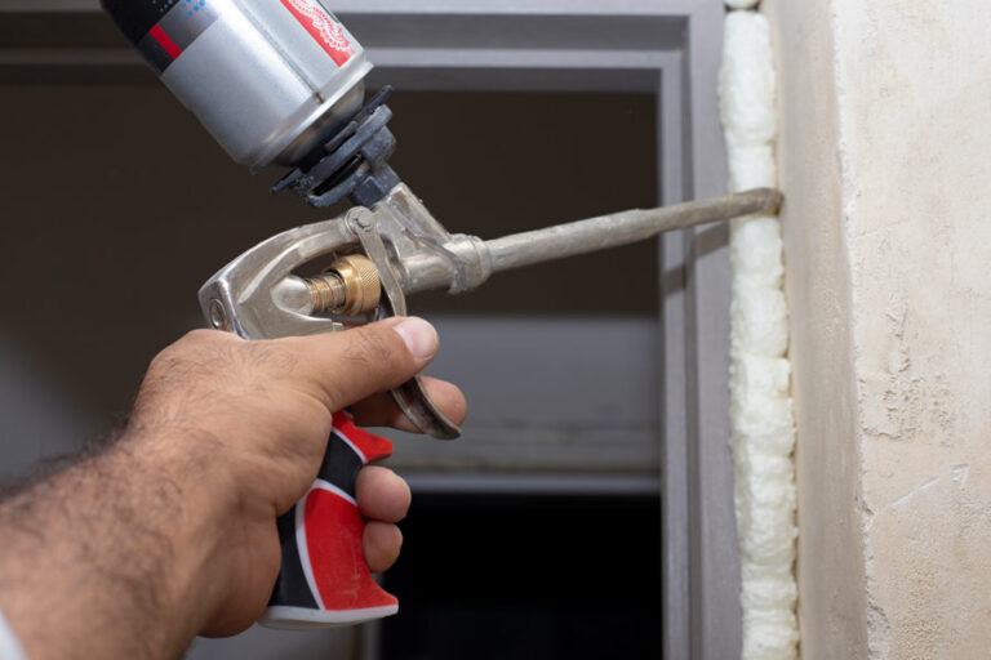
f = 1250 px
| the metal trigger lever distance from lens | 59.8cm |
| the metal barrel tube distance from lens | 64.7cm |
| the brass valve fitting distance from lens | 58.2cm |
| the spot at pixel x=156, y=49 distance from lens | 58.3cm |
